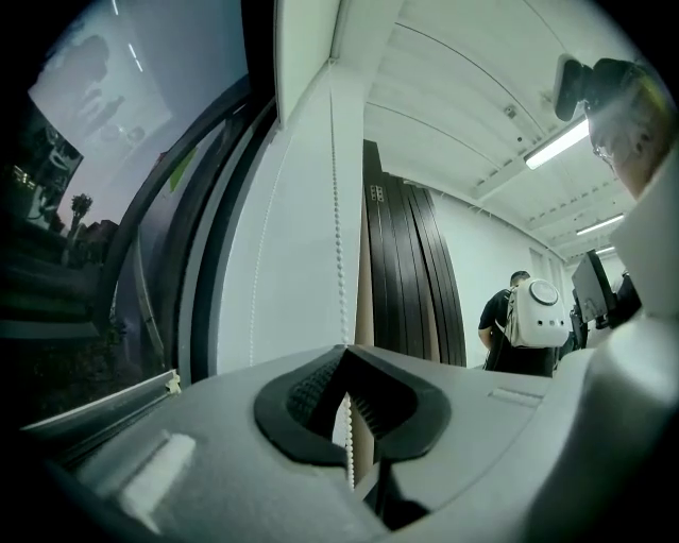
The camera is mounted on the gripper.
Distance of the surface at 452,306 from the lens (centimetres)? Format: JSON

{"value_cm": 51.0}

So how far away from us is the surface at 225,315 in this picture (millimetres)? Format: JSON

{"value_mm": 245}

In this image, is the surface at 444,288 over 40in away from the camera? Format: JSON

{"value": false}

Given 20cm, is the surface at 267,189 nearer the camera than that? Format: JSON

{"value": false}

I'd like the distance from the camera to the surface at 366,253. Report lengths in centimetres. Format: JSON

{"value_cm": 36.9}

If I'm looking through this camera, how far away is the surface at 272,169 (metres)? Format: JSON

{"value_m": 0.315}

